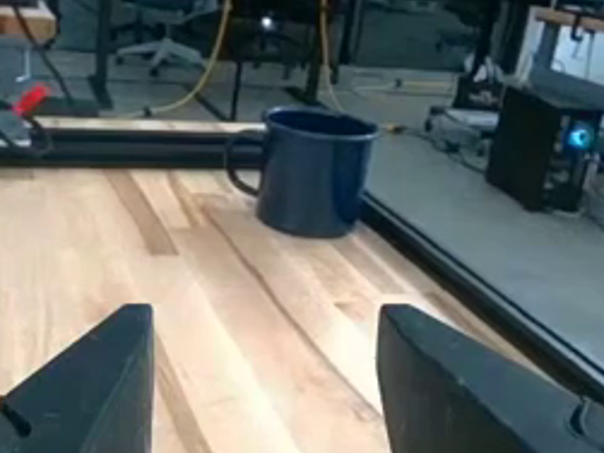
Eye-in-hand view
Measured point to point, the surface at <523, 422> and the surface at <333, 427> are 1.2 ft apart.
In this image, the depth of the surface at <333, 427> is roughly 1.4 ft.
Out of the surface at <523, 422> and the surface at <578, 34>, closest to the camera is the surface at <523, 422>.
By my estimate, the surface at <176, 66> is 14.3 ft from the camera.
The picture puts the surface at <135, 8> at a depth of 13.4 ft.
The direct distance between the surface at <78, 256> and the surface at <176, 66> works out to 13.0 ft.
